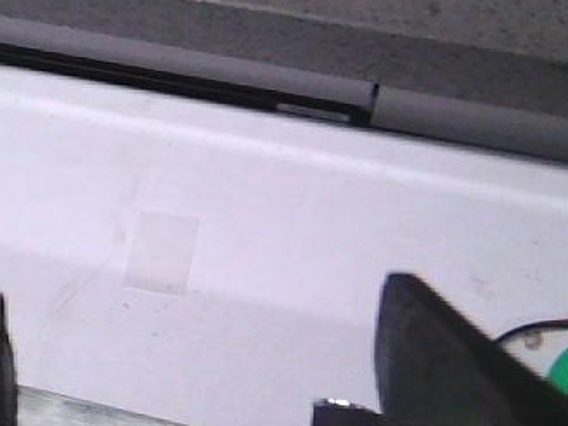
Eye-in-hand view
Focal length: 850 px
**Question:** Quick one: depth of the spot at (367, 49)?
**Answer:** 14.8 inches

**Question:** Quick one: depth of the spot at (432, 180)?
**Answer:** 17.5 inches

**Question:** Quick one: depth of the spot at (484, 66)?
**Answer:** 14.7 inches

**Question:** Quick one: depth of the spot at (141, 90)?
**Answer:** 18.0 inches

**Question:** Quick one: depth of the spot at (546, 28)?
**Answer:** 14.6 inches

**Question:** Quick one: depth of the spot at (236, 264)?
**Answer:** 16.3 inches

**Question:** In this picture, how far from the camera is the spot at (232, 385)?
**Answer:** 15.2 inches

